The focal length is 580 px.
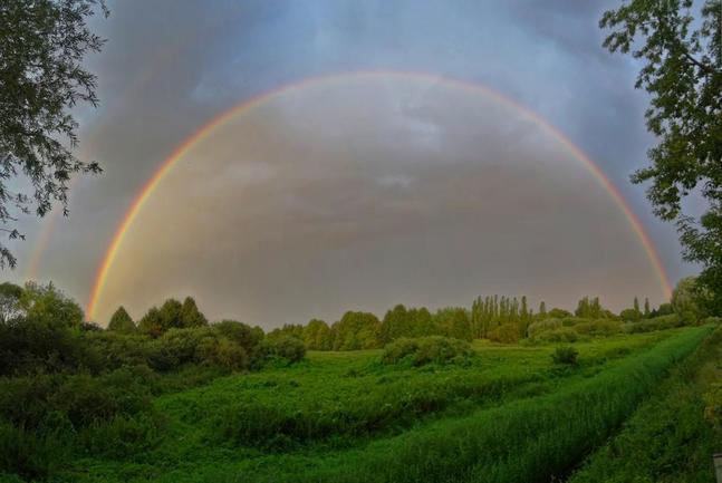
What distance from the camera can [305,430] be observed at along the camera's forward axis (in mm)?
14258

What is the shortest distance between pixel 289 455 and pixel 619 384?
11846 millimetres

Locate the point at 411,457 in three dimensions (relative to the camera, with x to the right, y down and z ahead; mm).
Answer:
(956, 4121, 11062)

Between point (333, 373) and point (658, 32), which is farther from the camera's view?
point (333, 373)

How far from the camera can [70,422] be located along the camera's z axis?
43.9ft

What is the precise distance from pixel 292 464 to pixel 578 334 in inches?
1810

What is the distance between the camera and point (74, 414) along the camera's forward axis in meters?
14.1

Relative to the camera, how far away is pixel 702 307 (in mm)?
16766

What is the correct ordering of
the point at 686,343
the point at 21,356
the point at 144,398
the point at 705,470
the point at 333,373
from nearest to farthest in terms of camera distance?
1. the point at 705,470
2. the point at 144,398
3. the point at 21,356
4. the point at 333,373
5. the point at 686,343

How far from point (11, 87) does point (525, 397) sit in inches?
667

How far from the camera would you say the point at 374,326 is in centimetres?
4838

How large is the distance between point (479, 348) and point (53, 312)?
29.6m

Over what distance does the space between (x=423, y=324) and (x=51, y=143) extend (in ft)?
123

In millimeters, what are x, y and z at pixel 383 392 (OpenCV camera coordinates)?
(690, 4654, 17953)

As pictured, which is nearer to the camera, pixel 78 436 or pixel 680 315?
pixel 78 436

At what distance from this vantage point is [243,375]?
83.3 ft

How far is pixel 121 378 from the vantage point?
1720 cm

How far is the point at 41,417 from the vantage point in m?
13.4

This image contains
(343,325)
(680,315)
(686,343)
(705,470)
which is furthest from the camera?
(680,315)

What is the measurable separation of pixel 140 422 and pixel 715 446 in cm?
1219

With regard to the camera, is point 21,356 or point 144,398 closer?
point 144,398

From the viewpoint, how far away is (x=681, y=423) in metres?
12.1

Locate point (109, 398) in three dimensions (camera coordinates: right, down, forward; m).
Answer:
(-6.46, 4.05, 14.95)
